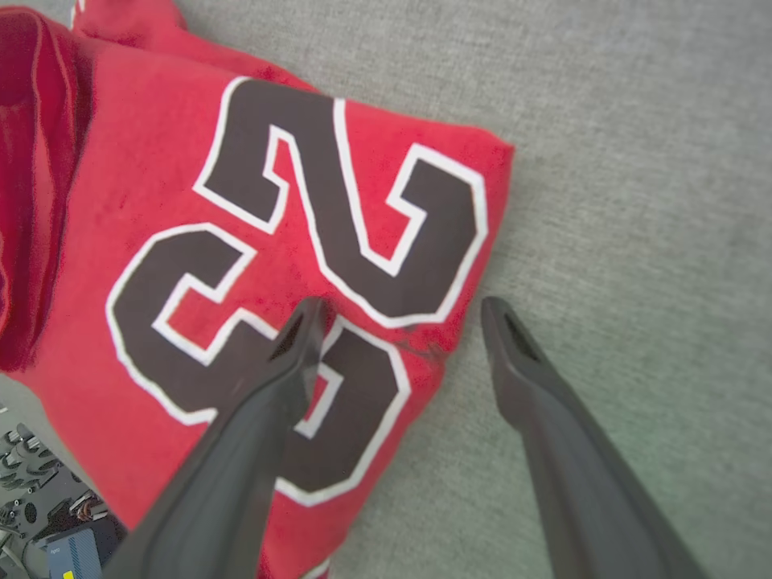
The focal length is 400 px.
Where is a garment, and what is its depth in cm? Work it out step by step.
Position in the image: (166, 194)
Endpoints: (87, 470), (255, 57)
Span in the image = sqrt((255 - 87)^2 + (470 - 57)^2) = 446 px
True span: about 14.2 cm
Depth = focal length * true span / span in the image = 400 * 14.2 / 446 = 12.7 cm
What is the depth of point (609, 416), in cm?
10.1
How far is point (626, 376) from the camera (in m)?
0.100
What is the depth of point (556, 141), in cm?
10.8
